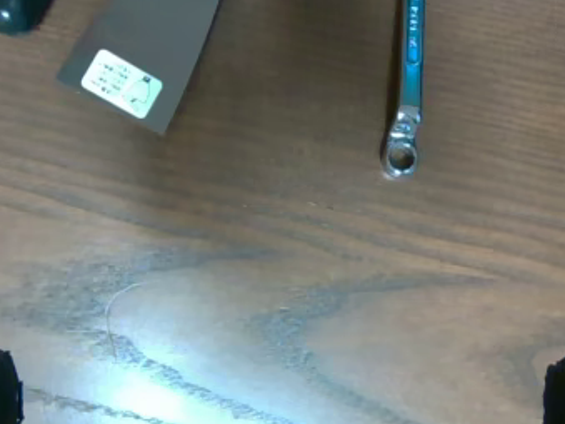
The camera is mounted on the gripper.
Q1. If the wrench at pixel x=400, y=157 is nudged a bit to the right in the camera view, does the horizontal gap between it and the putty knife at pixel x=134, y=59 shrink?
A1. No

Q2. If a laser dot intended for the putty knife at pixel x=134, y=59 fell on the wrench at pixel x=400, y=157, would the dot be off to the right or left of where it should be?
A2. Right

